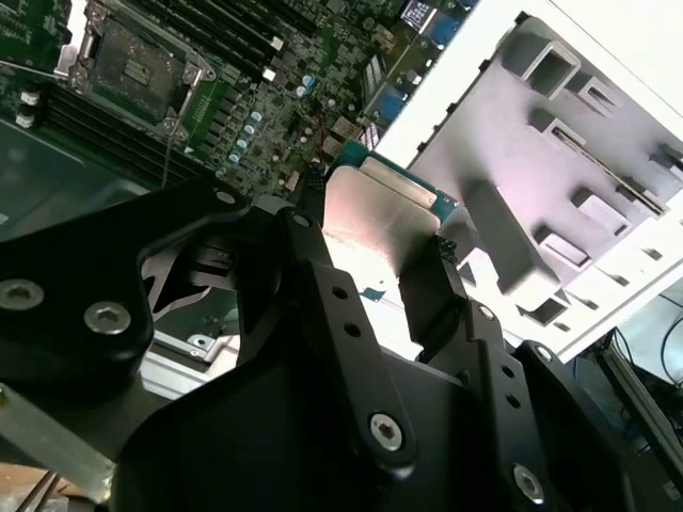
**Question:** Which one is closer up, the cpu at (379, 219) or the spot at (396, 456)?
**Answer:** the spot at (396, 456)

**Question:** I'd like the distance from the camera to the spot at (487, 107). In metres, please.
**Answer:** roughly 0.343 m

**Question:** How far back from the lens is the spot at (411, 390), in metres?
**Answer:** roughly 0.081 m

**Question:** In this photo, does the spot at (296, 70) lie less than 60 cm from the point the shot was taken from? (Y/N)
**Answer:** Y

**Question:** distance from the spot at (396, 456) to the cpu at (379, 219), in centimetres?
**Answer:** roughly 9.3 cm

